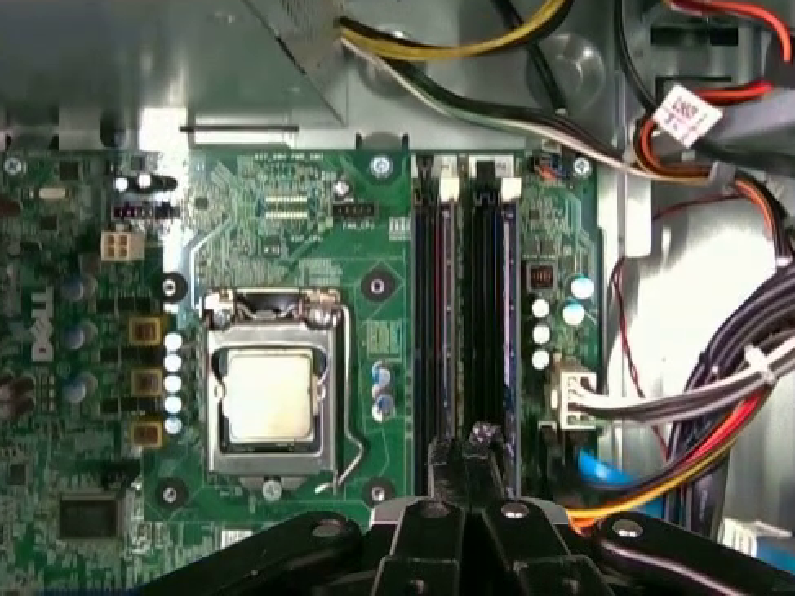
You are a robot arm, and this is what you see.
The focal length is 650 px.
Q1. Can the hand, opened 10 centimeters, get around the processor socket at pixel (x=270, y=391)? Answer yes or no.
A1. yes

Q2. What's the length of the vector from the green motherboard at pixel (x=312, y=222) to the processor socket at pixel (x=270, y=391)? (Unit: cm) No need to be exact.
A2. approx. 6 centimeters

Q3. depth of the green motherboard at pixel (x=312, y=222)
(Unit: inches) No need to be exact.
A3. approx. 9 inches

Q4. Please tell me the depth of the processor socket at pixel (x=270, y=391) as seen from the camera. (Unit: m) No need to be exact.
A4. approx. 0.23 meters

